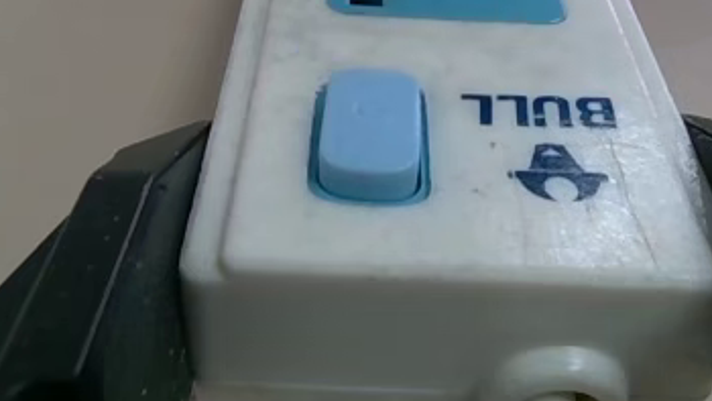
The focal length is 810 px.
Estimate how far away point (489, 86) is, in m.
0.101
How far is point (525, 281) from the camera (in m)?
0.079
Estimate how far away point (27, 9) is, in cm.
17.0
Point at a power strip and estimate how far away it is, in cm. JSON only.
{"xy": [456, 222], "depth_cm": 8.4}
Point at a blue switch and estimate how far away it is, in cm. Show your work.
Pixel: (371, 137)
Edge pixels: (316, 136), (424, 136)
Span in the image = 424 - 316 = 108 px
True span ≈ 1.2 cm
Distance = focal length · true span / span in the image = 810 · 1.2 / 108 = 9.0 cm
